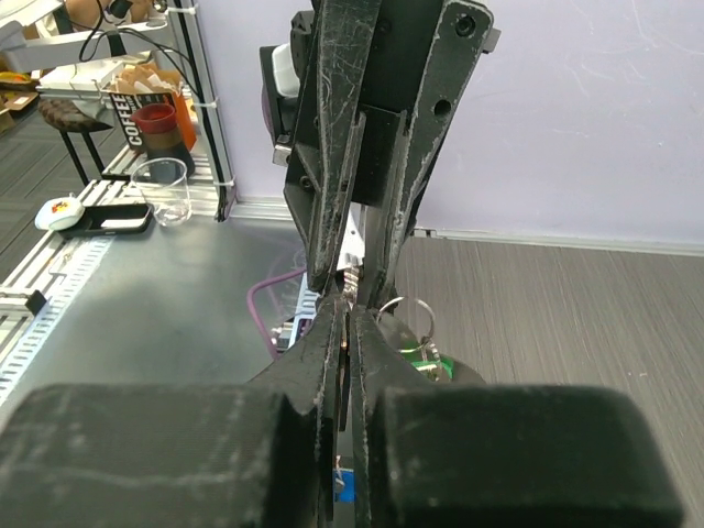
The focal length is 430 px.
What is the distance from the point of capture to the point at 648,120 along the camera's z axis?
0.640m

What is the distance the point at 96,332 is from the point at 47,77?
89.7 cm

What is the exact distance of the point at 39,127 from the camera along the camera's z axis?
2602 millimetres

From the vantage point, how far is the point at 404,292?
25.92 inches

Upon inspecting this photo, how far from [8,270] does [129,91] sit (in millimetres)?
1394

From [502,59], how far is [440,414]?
67.1cm

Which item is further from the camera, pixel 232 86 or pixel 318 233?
pixel 232 86

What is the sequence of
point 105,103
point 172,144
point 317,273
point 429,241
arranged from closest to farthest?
point 317,273 < point 429,241 < point 172,144 < point 105,103

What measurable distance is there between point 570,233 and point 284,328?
1.849ft

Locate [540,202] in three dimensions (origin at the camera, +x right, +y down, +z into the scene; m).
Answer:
(0.334, -0.108, 0.765)

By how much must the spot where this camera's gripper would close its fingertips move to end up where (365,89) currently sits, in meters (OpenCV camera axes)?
(0.008, -0.090, 0.028)

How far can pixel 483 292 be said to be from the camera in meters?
0.659

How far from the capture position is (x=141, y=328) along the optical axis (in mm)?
604

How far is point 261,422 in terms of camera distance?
41mm

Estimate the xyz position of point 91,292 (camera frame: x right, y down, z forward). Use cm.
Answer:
(-39.8, 4.4, 65.0)

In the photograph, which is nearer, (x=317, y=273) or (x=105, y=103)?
(x=317, y=273)

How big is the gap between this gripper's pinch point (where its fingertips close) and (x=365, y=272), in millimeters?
28

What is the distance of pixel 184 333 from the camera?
0.598m

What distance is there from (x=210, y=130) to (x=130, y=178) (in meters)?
0.274

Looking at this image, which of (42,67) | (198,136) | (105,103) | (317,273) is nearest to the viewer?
(317,273)

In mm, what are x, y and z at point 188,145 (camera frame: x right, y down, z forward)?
(-353, -252, 917)

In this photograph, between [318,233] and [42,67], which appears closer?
[318,233]

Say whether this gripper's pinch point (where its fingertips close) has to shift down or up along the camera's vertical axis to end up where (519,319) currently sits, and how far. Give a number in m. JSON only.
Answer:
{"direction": "down", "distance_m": 0.063}

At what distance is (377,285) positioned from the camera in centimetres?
16.0

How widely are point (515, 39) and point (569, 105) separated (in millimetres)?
135

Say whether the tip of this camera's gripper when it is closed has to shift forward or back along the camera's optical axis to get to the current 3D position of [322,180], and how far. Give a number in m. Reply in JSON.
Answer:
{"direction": "forward", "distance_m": 0.021}

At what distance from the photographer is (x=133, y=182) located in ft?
2.583
